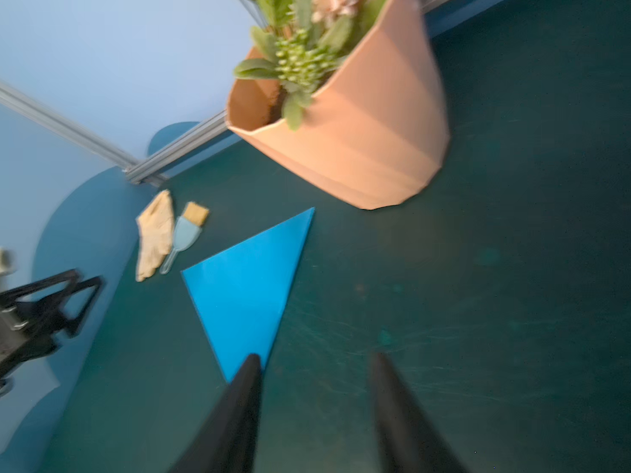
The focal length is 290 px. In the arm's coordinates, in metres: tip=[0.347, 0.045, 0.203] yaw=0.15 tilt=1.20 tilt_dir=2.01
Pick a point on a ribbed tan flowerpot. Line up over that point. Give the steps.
Ribbed tan flowerpot: pixel (364, 148)
Going straight down, the gripper lands at: (461, 416)
Gap right in the picture ≈ 0.002 m
Gap up in the picture ≈ 0.173 m
Picture right, in the arm's axes = (cos(yaw), sin(yaw)) = (cos(0.15), sin(0.15)) = (0.989, 0.149)
Picture up, in the arm's axes = (-sin(yaw), cos(yaw)) = (-0.149, 0.989)
Move = gap right · picture right + gap up · picture up = 0.002 · (0.989, 0.149) + 0.173 · (-0.149, 0.989) = (-0.024, 0.171) m
New position = tip + move = (0.347, 0.045) + (-0.024, 0.171) = (0.323, 0.216) m
Distance to move = √((-0.024)² + 0.171²) = 0.173 m
Lined up to begin with (within 0.02 m)? 0.173 ≥ 0.02, so no
